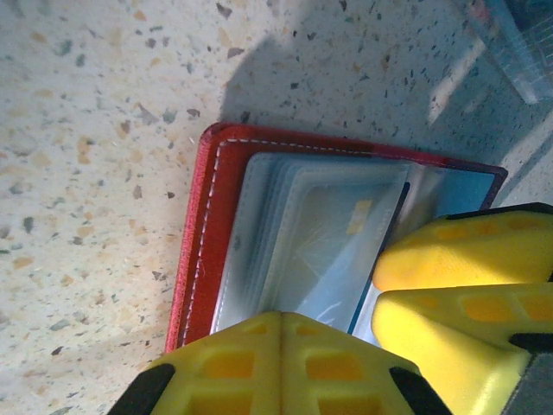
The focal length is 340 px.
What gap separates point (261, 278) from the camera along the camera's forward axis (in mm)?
83

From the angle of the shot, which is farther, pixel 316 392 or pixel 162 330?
pixel 162 330

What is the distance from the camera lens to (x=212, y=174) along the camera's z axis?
6.9 cm

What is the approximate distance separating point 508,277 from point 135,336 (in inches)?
4.60

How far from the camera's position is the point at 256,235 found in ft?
0.263

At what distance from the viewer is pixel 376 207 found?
0.349 ft

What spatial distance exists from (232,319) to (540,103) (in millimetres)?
194

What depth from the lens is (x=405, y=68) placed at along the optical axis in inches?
3.94

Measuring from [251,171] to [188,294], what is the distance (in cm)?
3.2

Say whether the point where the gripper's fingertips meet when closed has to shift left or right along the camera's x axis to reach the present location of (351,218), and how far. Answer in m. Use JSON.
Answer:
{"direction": "right", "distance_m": 0.021}

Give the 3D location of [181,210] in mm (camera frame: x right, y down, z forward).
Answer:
(-21, 1, 76)

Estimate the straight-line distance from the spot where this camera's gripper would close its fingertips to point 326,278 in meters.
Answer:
0.021

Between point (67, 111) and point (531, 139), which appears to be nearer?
point (67, 111)

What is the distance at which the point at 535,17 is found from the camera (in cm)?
12.0

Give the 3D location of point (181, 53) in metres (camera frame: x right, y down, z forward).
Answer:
(-0.018, -0.028, 0.061)

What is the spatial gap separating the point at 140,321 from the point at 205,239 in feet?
0.096

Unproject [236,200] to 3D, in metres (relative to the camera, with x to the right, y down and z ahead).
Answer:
(-0.009, -0.002, 0.074)

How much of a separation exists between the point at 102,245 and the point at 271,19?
58mm

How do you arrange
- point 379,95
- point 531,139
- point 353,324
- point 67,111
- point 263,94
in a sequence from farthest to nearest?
point 531,139
point 353,324
point 379,95
point 263,94
point 67,111

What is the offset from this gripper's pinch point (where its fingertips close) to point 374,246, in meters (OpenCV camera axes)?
(0.033, -0.020, 0.024)

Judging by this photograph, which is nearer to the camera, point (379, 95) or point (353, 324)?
point (379, 95)

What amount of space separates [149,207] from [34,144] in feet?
0.077

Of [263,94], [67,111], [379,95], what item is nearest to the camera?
[67,111]

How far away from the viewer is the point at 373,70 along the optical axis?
93mm

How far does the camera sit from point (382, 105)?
0.101 metres

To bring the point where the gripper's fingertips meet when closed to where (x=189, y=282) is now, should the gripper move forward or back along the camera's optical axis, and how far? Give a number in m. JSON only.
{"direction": "back", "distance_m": 0.017}

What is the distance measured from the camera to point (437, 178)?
12.9 cm
